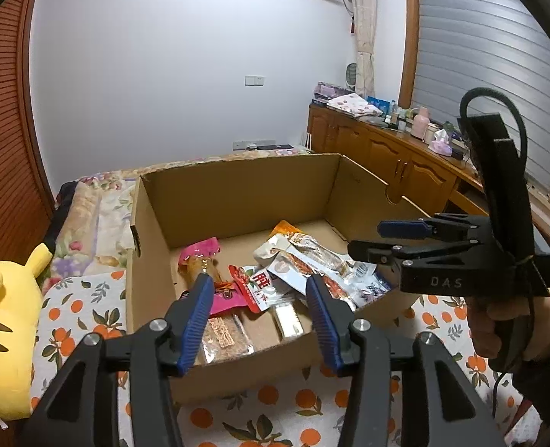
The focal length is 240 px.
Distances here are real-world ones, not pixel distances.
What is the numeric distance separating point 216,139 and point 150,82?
0.785 meters

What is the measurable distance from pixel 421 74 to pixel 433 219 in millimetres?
1940

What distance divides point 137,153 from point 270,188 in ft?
5.990

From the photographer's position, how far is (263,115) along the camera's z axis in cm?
198.2

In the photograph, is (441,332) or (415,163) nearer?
(441,332)

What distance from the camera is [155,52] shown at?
1.246 m

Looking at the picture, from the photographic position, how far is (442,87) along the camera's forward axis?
1.213 metres

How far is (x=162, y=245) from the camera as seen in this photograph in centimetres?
27.4

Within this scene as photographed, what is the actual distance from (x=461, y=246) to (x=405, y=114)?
6.103 ft

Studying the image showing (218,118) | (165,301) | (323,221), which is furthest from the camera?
(218,118)

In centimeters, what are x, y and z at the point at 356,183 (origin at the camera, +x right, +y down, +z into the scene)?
(12.5, -6.0, 34.0)

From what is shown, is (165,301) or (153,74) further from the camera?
(153,74)

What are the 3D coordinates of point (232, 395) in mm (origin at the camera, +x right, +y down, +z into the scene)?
(-37, 164, 177)

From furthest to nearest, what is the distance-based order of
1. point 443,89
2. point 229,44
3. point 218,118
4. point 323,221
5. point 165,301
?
1. point 218,118
2. point 229,44
3. point 443,89
4. point 323,221
5. point 165,301

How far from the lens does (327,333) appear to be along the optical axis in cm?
8.1

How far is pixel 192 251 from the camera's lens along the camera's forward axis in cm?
28.8

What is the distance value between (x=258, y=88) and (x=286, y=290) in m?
1.980

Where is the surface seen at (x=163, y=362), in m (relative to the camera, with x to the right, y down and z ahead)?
(-0.035, 0.045, 0.060)

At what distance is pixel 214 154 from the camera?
201.0 centimetres

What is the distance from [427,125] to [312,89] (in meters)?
1.174

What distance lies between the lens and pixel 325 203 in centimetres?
40.5

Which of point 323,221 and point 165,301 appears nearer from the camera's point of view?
point 165,301

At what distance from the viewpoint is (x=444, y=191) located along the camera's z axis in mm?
1092
